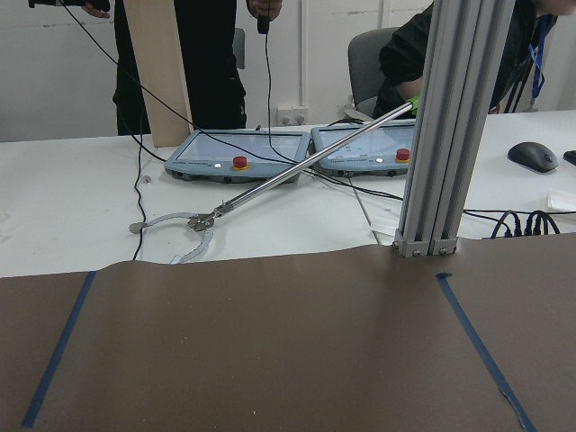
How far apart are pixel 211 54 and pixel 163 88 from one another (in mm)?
341

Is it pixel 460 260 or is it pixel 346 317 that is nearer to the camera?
pixel 346 317

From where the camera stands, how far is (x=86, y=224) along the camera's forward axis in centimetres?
76.4

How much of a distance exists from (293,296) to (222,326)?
82 mm

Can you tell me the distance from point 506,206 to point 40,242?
2.756 feet

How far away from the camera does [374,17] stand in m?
2.169

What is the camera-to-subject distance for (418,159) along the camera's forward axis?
433 millimetres

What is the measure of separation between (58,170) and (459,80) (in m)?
0.882

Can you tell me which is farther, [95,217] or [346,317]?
[95,217]

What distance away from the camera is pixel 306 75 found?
2276 mm

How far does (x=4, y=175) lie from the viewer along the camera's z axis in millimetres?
934

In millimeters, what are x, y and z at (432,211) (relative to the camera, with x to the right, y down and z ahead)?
(160, -7, 464)

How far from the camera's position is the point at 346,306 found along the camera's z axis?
0.442 metres

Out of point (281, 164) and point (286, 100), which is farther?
point (286, 100)

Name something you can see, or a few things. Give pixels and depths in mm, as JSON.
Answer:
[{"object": "aluminium post", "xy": [450, 127], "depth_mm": 411}]

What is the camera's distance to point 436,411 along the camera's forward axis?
342 millimetres

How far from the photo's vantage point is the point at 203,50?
1241 millimetres

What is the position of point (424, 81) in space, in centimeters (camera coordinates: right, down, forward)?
(13.1, -13.2, 40.5)
